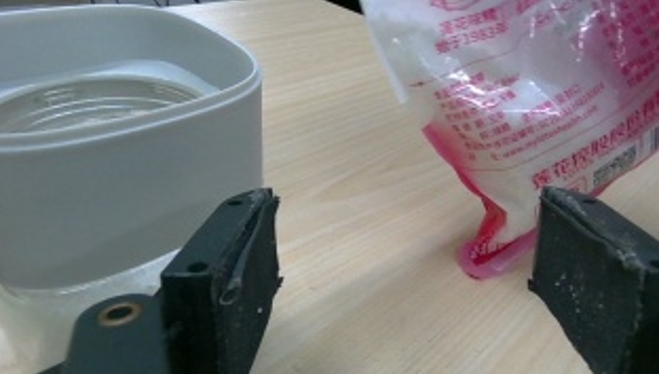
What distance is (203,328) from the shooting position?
71 millimetres

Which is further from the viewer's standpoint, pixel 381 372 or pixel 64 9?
pixel 381 372

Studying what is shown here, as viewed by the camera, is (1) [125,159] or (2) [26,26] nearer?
(1) [125,159]

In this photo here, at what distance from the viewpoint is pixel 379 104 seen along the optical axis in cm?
35.1

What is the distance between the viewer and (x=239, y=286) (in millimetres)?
76

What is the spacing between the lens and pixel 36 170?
3.43 inches

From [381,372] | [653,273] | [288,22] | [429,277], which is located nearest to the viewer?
[653,273]

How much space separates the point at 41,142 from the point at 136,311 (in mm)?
38

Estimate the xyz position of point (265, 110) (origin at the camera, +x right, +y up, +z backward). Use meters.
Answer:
(-0.044, 0.053, -0.324)

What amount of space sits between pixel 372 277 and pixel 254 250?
0.129 meters

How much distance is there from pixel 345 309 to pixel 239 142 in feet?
0.330

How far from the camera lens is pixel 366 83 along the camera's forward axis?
0.380 m

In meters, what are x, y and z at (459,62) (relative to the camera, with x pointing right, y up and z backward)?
(0.046, 0.044, -0.157)

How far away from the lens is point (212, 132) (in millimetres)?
107

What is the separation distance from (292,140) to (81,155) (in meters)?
0.210

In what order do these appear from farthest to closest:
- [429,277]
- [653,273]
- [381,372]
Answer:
[429,277] → [381,372] → [653,273]

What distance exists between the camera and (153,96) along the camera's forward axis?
5.67 inches

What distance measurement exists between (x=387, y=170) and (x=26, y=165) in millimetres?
212

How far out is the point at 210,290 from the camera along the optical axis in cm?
6.9

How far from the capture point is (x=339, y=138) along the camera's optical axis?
30.3 cm

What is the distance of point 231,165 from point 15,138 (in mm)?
40

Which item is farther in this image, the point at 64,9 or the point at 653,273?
the point at 64,9

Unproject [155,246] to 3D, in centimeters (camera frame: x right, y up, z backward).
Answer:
(-4.0, -1.4, -11.0)
